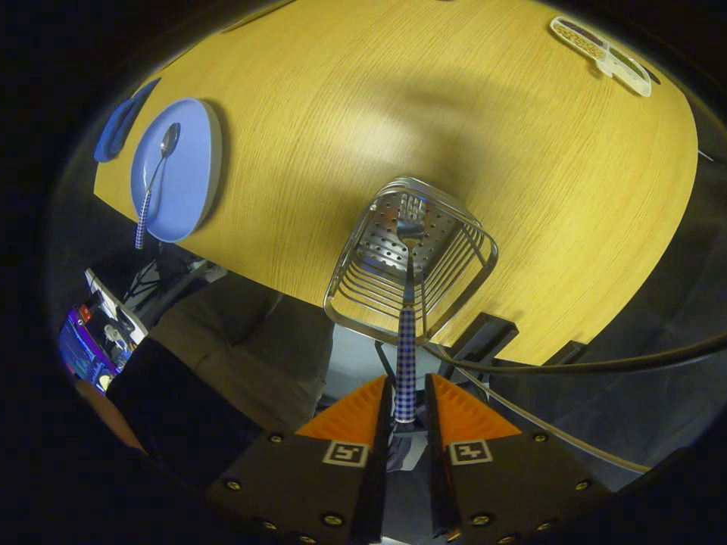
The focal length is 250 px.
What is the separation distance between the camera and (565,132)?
0.424ft

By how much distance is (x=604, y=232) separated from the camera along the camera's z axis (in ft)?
0.54

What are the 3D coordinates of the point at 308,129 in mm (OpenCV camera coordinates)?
(-56, -146, 185)

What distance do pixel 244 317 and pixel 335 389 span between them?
1535 mm

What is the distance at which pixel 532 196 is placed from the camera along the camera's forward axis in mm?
174

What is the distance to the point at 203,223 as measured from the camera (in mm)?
263

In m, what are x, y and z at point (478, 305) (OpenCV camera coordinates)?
(0.128, 0.042, 0.253)

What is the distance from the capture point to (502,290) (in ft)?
0.77

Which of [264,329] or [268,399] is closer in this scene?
[268,399]

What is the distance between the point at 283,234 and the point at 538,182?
0.835ft

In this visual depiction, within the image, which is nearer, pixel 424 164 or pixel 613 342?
pixel 424 164

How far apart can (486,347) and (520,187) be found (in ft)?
0.73

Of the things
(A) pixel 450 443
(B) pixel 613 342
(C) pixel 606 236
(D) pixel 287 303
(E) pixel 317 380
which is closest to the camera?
(A) pixel 450 443

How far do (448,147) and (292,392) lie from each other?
45.8cm

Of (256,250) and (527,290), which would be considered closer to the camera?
(527,290)

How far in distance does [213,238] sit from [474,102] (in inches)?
12.71

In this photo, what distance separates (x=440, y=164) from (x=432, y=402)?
0.20 m

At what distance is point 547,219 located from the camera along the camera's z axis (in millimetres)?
181

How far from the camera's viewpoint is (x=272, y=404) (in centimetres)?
32.5

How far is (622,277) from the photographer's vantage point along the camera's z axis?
0.18 meters

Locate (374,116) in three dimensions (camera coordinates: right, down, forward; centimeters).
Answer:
(0.1, -15.0, 16.9)

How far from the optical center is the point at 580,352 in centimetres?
25.2

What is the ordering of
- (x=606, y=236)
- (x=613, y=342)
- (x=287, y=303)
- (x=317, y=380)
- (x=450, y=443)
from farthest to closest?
(x=287, y=303), (x=317, y=380), (x=613, y=342), (x=606, y=236), (x=450, y=443)
